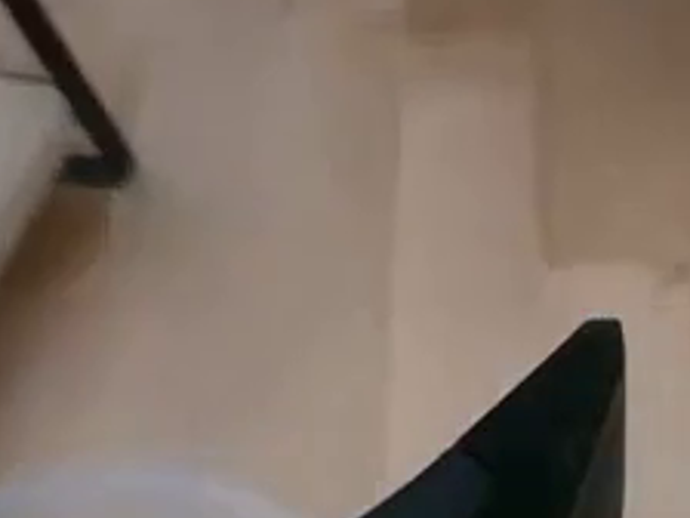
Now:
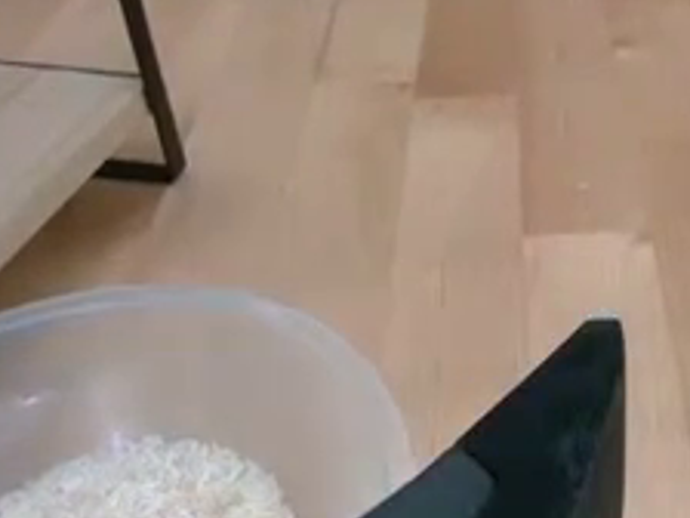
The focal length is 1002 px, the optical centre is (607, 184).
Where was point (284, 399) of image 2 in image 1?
out of view
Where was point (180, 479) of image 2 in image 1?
out of view
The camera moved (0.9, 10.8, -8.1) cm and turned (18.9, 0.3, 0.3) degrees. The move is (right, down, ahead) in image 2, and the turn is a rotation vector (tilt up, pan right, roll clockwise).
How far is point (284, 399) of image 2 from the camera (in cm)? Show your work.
Same point in image 1: out of view, so can't triangulate
Estimated depth ~ 26.8 cm
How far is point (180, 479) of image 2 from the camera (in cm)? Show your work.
Same point in image 1: out of view, so can't triangulate
Estimated depth ~ 26.8 cm
